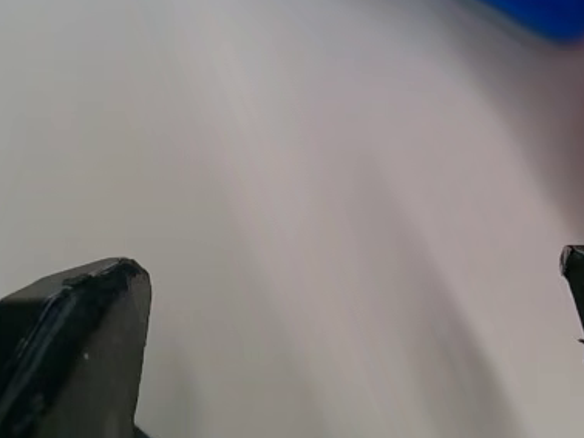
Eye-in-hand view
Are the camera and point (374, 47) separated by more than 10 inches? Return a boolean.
False

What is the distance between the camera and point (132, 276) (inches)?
3.6 inches.

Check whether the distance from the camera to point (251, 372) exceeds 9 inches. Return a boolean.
False

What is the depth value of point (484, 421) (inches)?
5.7 inches.

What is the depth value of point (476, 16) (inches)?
7.2 inches.

